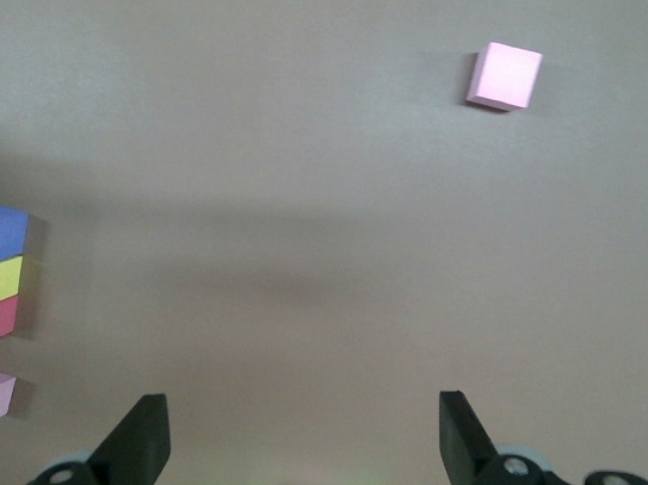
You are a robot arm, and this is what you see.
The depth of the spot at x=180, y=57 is 60.4 cm.
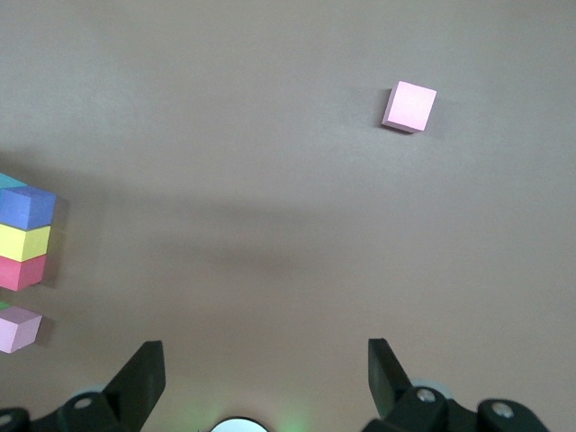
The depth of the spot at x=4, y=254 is 64.4 cm.
